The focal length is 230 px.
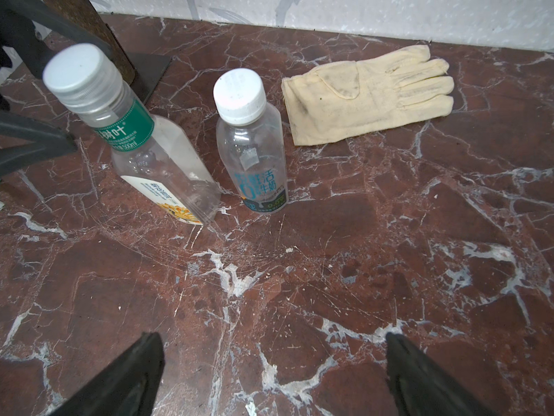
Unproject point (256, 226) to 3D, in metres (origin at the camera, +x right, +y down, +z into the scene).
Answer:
(-0.029, 0.024, 0.312)

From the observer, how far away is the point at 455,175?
311mm

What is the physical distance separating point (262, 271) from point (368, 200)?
0.16 metres

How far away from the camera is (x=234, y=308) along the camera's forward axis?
27.5 centimetres

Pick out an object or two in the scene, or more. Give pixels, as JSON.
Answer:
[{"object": "green-band bottle", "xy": [162, 154]}]

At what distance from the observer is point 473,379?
22.9 cm

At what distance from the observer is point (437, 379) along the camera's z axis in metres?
0.07

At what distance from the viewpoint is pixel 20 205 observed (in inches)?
14.34

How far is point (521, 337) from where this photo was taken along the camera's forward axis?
0.784 feet

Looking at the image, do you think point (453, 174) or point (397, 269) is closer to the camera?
point (397, 269)

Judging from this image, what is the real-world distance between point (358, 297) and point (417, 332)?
0.07 meters

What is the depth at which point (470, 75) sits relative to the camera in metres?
0.37

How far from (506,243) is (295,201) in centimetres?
24.7

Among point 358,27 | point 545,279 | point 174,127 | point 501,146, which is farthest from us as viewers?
point 358,27

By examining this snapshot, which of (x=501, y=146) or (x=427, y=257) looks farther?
(x=501, y=146)

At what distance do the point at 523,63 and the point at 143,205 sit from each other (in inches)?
23.99

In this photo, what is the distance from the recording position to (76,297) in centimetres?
29.8

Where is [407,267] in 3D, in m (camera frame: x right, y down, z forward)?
(0.151, 0.064, 0.274)
